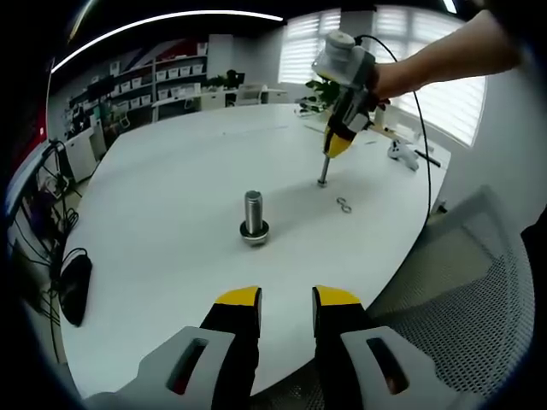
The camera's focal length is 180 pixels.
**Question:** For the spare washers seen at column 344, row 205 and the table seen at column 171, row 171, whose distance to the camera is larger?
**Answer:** table

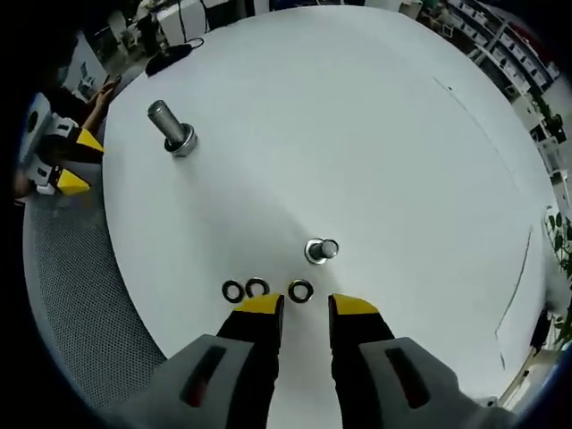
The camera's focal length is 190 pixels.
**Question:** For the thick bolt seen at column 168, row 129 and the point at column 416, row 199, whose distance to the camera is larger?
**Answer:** point at column 416, row 199

